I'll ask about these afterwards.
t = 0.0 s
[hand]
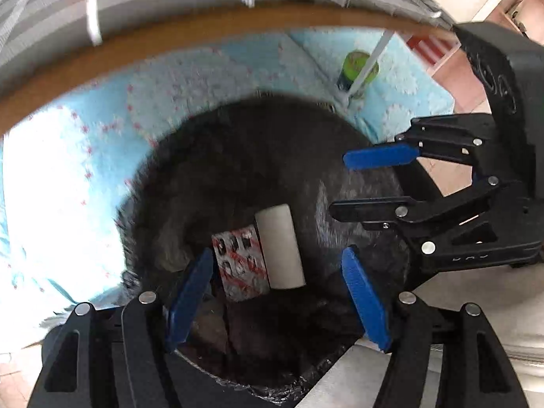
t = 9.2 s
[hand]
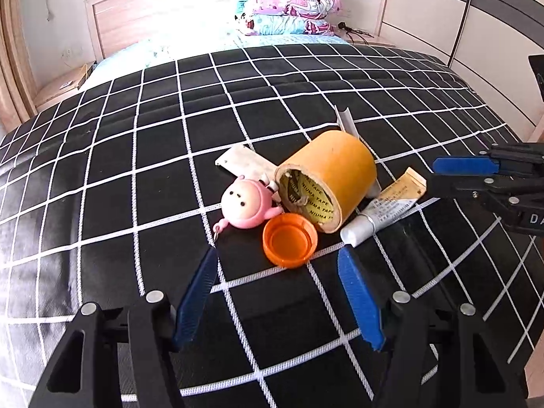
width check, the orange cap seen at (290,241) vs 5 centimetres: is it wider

No

